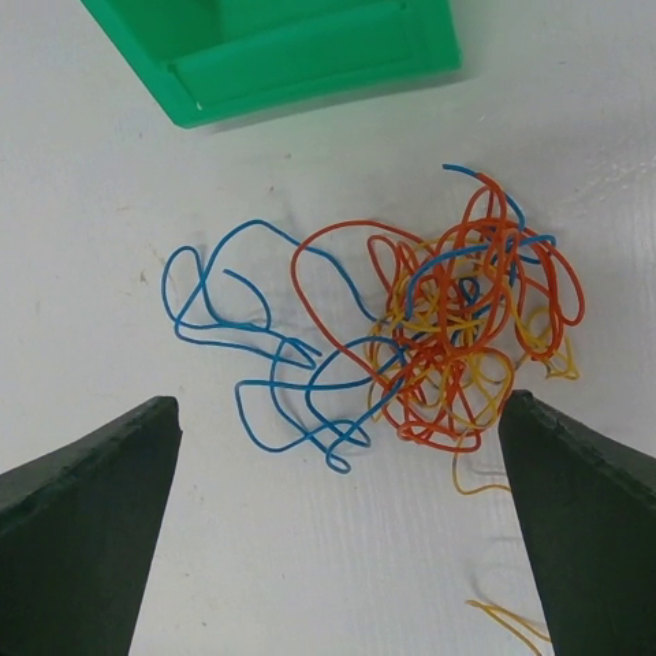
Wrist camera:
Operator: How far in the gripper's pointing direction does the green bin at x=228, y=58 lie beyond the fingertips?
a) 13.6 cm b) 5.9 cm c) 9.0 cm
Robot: a) 13.6 cm
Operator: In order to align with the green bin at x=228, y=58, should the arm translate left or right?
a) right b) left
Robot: b) left
